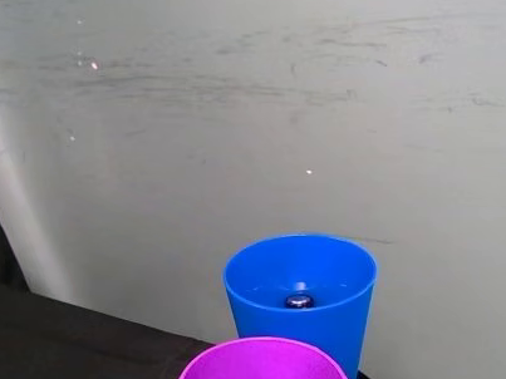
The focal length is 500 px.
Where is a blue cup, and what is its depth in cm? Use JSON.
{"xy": [303, 288], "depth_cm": 23.8}
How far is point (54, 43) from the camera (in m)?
0.728
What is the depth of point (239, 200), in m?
0.717
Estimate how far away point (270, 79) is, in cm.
60.1
